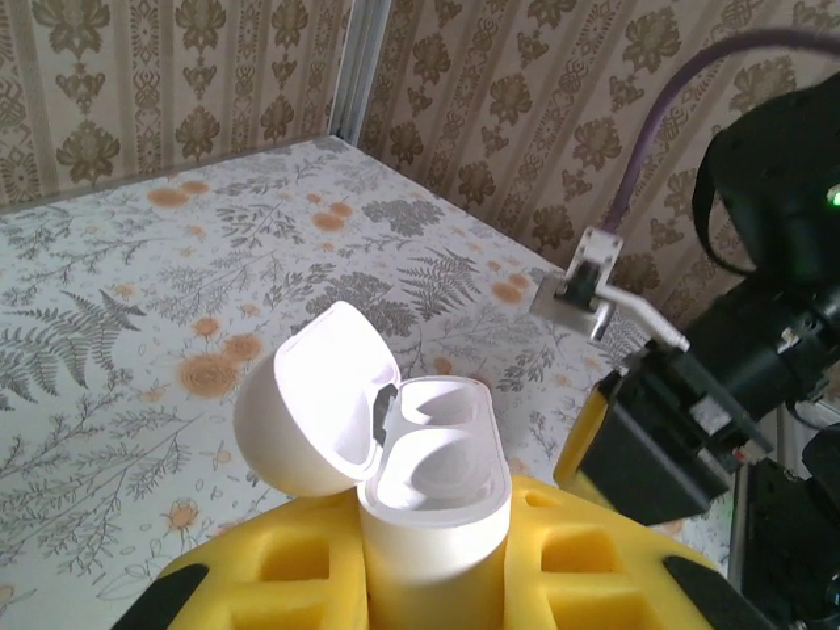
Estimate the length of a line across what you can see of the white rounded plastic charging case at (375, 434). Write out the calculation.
Actual size ≈ 3.9 cm
Edge pixels: (284, 343), (492, 551)
Apparent size = √((492 - 284)² + (551 - 343)²) = 294 px
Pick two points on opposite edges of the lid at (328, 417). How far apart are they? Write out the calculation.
Actual size ≈ 2.1 cm
Edge pixels: (277, 351), (372, 474)
Apparent size = √((372 - 277)² + (474 - 351)²) = 155 px
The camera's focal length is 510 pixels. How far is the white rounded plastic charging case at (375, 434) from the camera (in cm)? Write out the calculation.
Distance from the camera = focal length × actual size / apparent size = 510 × 3.9 / 294 = 6.8 cm
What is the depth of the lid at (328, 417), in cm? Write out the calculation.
Distance from the camera = focal length × actual size / apparent size = 510 × 2.1 / 155 = 6.9 cm
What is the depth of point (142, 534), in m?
0.309
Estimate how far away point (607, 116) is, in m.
0.677
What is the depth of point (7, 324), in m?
0.390
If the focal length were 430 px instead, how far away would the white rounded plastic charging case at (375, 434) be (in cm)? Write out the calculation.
Distance from the camera = focal length × actual size / apparent size = 430 × 3.9 / 294 = 5.7 cm
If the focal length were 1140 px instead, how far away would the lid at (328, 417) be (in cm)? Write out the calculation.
Distance from the camera = focal length × actual size / apparent size = 1140 × 2.1 / 155 = 15.4 cm
